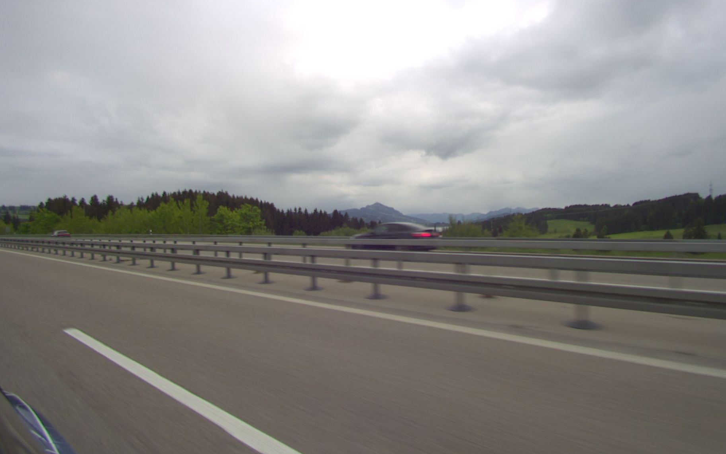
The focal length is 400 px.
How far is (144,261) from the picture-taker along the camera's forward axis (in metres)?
19.0

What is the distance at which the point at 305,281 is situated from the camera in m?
10.9

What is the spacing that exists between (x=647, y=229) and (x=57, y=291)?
1020 inches

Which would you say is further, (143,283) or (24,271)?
(24,271)

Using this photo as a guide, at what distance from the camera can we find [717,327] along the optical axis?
5505 mm

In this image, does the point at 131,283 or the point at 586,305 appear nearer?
the point at 586,305

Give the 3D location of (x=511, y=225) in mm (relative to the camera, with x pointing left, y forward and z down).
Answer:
(-10944, 29410, -98)

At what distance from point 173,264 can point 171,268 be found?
5.21ft

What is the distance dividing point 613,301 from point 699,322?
1.44m

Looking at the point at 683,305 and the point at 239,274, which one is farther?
the point at 239,274

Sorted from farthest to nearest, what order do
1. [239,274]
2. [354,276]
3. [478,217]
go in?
[478,217], [239,274], [354,276]

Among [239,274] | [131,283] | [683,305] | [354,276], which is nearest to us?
[683,305]

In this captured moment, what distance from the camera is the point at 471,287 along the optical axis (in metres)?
6.77

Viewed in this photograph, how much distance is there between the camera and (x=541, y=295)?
19.9 ft

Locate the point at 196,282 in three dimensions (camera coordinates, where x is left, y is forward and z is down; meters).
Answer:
(4.77, 11.29, 1.55)

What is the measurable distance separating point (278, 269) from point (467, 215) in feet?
66.9

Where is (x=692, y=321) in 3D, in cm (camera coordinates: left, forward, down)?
(-478, 584, 133)

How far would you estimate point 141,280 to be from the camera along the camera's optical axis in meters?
12.1

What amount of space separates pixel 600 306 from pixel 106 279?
13.2 metres

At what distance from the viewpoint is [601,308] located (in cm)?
674

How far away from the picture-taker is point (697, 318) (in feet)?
19.4

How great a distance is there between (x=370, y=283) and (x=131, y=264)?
42.3ft

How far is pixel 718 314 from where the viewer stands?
4776 mm
